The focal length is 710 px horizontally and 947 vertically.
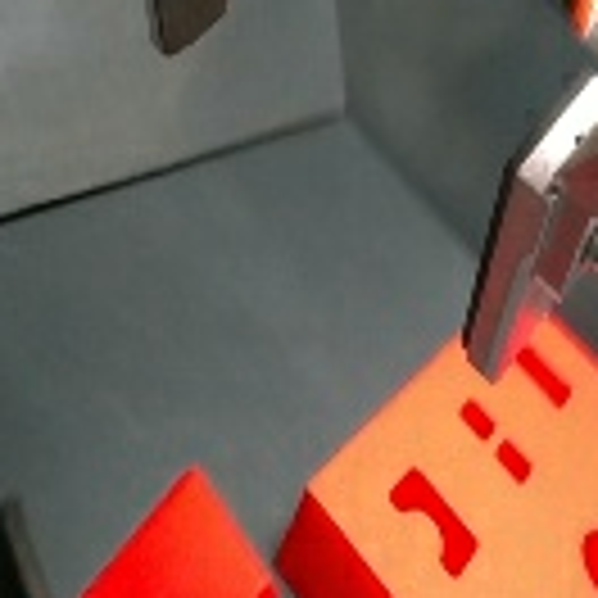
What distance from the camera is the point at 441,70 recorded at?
575 mm

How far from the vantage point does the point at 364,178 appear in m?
0.585

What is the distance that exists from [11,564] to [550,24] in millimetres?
462

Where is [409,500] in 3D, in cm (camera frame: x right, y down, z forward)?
(5.3, 7.2, 34.0)

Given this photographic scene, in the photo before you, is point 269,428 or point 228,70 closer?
point 269,428

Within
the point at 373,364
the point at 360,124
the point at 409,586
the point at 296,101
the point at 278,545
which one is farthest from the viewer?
the point at 360,124

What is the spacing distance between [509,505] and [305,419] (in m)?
0.118

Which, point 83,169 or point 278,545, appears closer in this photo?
point 278,545

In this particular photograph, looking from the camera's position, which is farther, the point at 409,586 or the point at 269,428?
the point at 269,428

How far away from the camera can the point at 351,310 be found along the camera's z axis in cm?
48.1

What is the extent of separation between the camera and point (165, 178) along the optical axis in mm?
489

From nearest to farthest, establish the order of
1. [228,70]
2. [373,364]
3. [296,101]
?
[373,364] → [228,70] → [296,101]

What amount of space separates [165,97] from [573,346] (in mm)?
301

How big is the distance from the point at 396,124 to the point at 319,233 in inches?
5.24

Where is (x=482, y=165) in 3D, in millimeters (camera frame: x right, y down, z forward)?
(146, -80, 564)

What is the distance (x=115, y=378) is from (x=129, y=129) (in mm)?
147

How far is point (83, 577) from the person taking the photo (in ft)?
1.017

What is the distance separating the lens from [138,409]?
1.216ft

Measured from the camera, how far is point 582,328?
1.739ft

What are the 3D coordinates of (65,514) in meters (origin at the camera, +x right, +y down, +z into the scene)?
(-0.107, 0.074, 0.323)

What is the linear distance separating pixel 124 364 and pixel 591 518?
25.7 centimetres

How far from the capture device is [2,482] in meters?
0.320

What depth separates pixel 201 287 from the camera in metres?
0.440
